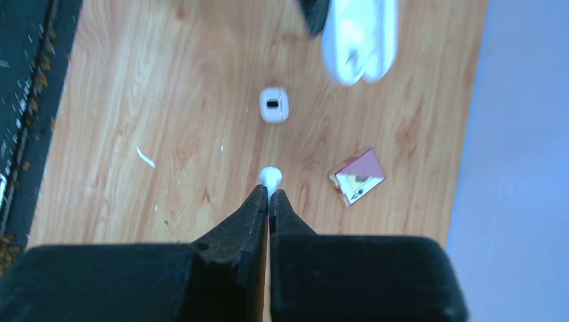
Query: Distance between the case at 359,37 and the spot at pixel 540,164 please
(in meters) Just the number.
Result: 0.490
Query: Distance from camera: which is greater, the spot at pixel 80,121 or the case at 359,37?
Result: spot at pixel 80,121
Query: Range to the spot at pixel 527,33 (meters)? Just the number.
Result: 0.537
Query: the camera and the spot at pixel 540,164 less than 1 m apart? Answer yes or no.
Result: Yes.
